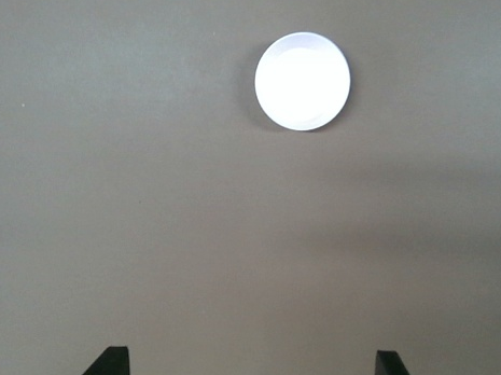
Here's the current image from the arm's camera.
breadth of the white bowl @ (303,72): 124 mm
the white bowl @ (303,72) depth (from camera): 561 mm
